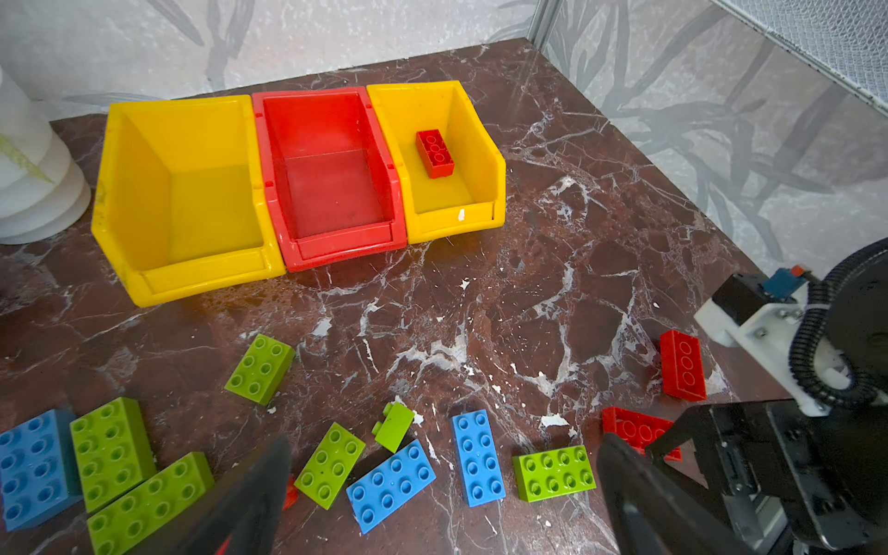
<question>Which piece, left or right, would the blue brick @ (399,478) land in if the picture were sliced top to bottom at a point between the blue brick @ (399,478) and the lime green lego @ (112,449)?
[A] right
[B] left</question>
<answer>[A]</answer>
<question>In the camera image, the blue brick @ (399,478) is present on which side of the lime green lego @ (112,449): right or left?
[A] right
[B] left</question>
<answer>[A]</answer>
